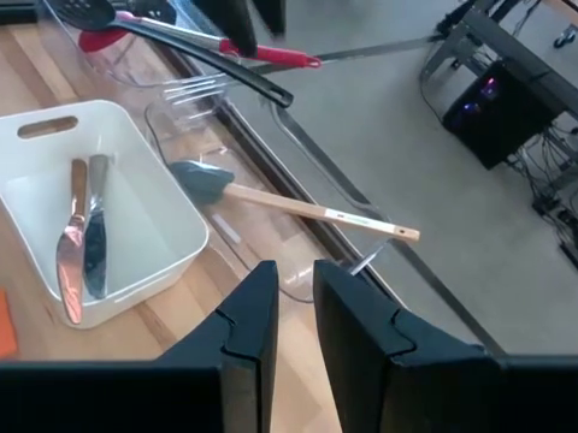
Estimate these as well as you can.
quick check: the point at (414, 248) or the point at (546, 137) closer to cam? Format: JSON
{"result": "point at (414, 248)"}
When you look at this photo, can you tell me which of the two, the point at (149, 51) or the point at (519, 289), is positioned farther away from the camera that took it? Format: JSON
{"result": "point at (519, 289)"}
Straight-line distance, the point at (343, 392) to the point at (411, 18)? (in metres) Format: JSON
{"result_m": 3.85}
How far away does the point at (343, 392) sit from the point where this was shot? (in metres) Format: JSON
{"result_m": 0.08}
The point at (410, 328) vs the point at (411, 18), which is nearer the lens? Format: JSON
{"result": "point at (410, 328)"}
